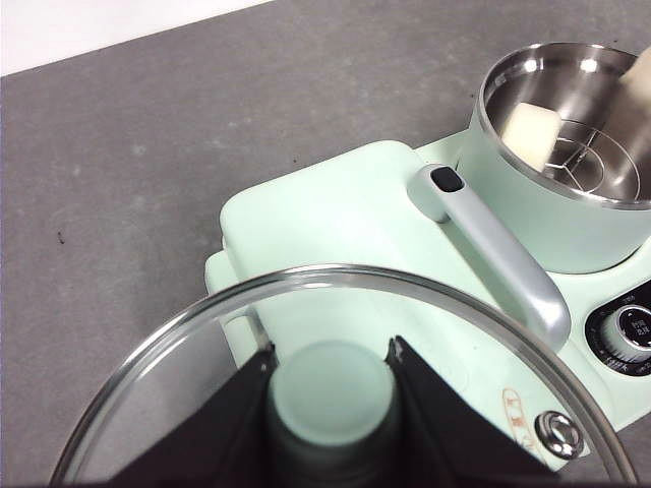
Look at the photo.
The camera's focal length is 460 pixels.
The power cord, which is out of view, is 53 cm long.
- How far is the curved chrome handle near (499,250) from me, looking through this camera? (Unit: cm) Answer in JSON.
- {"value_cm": 27.1}
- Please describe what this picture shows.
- A dark gripper holds a clear lid by its pale green knob above a mint green kitchen appliance with a griddle cover and a metal-lined pot, on a dark grey surface.
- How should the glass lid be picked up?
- Grip it by the round knob in the middle and lift it gently, keeping it level.
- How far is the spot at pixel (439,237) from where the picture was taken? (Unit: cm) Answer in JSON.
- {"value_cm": 31.7}
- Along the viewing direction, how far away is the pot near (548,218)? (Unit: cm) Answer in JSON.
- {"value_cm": 30.0}
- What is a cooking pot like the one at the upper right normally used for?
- Cooking or heating food
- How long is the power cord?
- 53 cm
